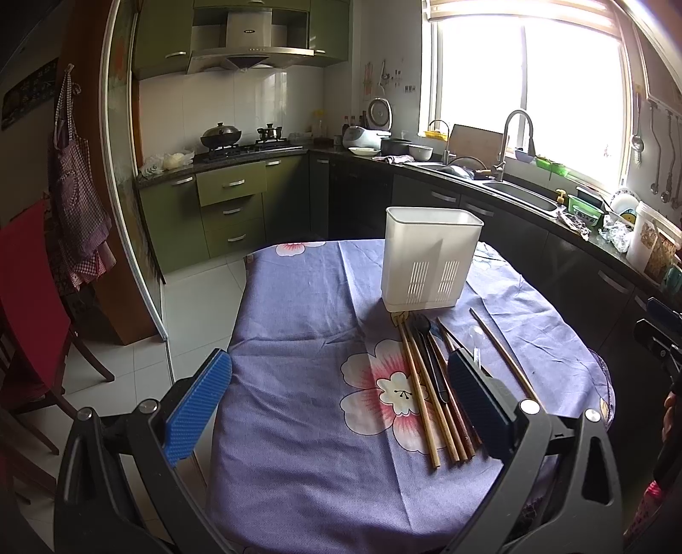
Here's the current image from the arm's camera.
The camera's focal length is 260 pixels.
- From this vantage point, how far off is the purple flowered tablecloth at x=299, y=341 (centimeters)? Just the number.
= 36.7
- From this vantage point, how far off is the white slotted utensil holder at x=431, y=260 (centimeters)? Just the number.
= 36.7
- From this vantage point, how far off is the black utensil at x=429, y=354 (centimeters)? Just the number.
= 34.3
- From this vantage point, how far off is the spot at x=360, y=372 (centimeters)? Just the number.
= 32.3
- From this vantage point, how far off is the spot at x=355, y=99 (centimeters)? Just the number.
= 188.1
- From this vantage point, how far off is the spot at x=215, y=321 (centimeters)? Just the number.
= 140.8
